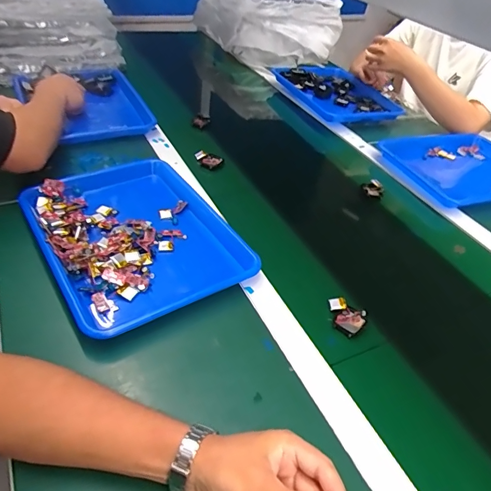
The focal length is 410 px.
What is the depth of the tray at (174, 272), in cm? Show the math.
Edges: (75, 324), (250, 247)
Physical size ≈ 28.7 cm
Apparent size = √((250 − 75)² + (324 − 247)²) = 191 px
Depth = focal length × physical size / apparent size = 410 × 28.7 / 191 = 61.6 cm
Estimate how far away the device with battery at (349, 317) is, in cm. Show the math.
Edges: (327, 300), (366, 322)
Physical size ≈ 6.0 cm
Apparent size = √((366 − 327)² + (322 − 300)²) = 45 px
Depth = focal length × physical size / apparent size = 410 × 6.0 / 45 = 54.7 cm
